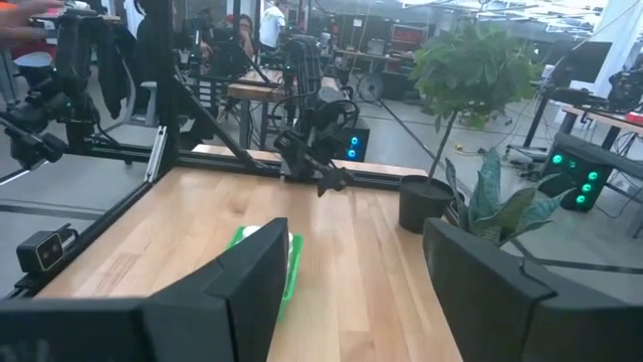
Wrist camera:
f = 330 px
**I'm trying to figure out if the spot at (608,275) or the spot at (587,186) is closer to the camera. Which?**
the spot at (608,275)

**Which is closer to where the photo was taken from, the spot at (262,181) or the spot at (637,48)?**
the spot at (262,181)

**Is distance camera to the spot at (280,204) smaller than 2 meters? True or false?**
true

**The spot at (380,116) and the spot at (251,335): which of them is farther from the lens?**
the spot at (380,116)

